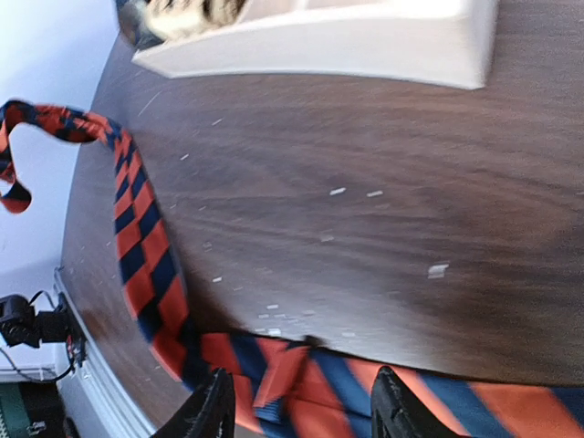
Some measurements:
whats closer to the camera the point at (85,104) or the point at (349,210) The point at (349,210).
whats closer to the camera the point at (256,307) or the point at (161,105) The point at (256,307).
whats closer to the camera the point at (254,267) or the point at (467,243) The point at (467,243).
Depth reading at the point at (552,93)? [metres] Approximately 0.10 metres.
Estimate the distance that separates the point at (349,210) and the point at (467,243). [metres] Approximately 0.06 metres.
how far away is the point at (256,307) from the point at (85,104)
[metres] Approximately 0.66 metres.
